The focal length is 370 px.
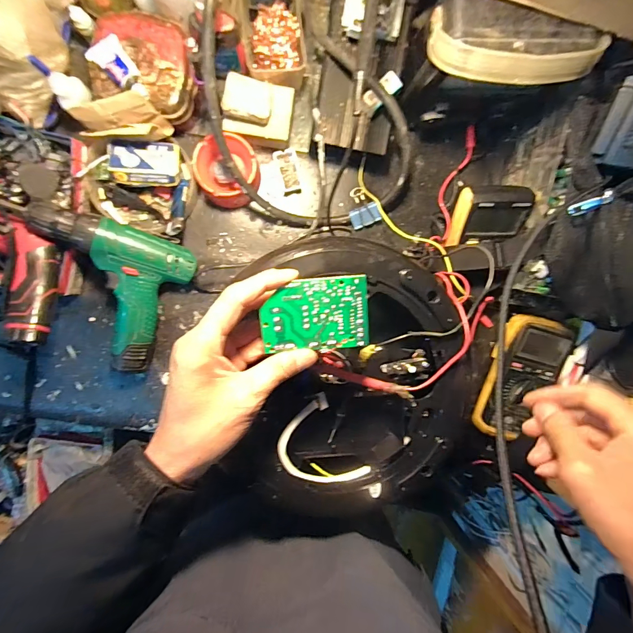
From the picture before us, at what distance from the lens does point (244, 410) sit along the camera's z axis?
10.19 inches

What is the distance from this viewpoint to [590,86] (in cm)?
45.1

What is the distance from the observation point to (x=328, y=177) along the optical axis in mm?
516

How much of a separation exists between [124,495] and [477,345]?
1.687 ft

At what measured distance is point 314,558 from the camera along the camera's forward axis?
348 mm

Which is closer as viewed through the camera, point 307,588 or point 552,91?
point 307,588

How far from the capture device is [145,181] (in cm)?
45.7

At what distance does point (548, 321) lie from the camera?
0.533 meters

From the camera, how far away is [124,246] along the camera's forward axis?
1.438ft

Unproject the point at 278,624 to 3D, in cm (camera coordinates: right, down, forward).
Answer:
(-2.9, 23.4, 27.8)

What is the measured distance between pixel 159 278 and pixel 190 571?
327 millimetres

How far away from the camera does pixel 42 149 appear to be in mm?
440

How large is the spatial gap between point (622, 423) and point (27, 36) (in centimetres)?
63.2

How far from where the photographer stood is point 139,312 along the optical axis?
46.9cm

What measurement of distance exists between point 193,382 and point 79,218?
0.296 metres

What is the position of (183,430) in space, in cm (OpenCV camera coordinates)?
(-9.2, 7.8, 25.1)

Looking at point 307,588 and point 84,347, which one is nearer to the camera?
point 307,588

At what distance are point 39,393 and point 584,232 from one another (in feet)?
2.391

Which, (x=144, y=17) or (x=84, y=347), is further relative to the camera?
(x=84, y=347)

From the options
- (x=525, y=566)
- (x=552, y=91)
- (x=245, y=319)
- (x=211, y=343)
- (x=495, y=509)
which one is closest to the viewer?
(x=525, y=566)

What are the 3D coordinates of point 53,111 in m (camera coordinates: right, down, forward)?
(-0.331, -0.259, 0.461)

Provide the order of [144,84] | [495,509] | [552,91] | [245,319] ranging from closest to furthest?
[245,319]
[144,84]
[552,91]
[495,509]

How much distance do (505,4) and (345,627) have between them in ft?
1.821
